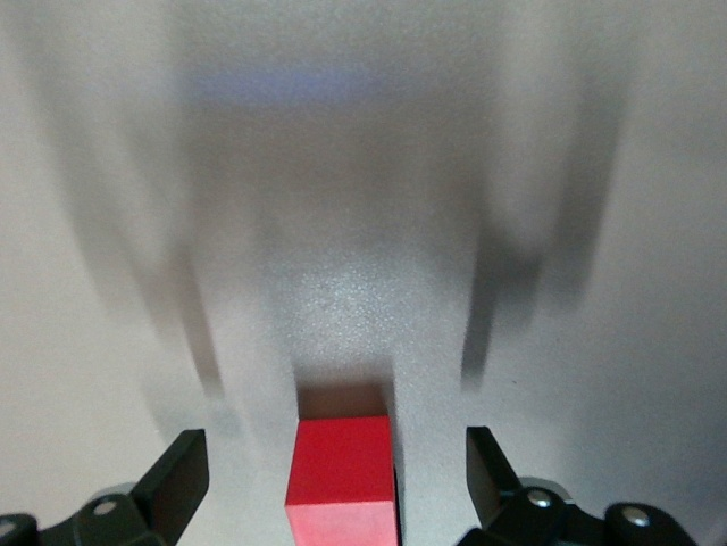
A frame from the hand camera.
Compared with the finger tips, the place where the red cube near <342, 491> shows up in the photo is lower.
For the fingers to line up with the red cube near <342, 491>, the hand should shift 0.3 cm right.
